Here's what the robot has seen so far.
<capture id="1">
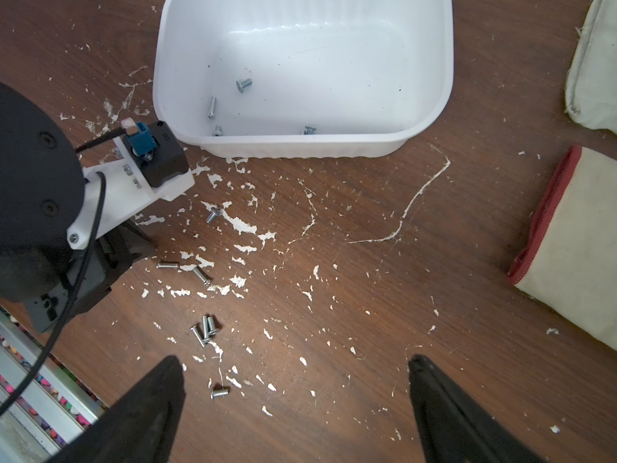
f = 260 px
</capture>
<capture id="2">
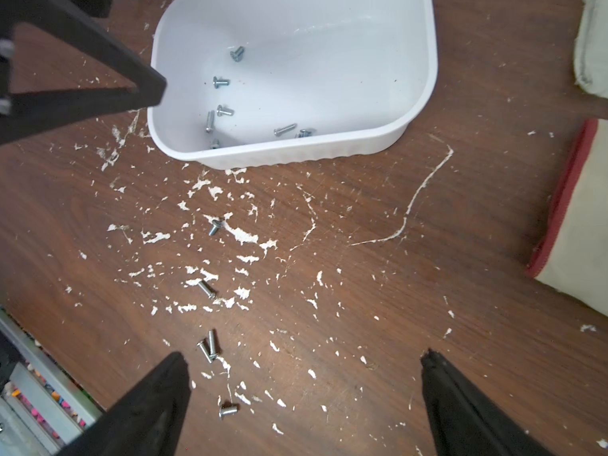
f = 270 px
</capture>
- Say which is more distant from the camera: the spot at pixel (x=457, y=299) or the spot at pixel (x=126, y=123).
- The spot at pixel (x=126, y=123).
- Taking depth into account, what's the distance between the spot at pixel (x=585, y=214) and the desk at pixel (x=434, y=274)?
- 0.109m.
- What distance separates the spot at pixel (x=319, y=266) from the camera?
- 0.254m.
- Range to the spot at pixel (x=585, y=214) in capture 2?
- 0.195m.
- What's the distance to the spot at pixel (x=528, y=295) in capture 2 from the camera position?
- 0.215m.
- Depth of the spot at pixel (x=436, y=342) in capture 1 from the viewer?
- 0.241m.
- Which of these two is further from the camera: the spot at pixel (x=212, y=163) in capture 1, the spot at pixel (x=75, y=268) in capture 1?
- The spot at pixel (x=212, y=163) in capture 1.
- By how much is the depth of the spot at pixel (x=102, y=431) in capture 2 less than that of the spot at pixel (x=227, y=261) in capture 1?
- 0.198m.
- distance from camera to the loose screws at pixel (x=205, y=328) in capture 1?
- 0.252m.
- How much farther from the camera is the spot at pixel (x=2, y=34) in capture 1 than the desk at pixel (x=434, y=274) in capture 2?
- 0.084m.
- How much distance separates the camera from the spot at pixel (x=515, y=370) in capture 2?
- 0.211m.
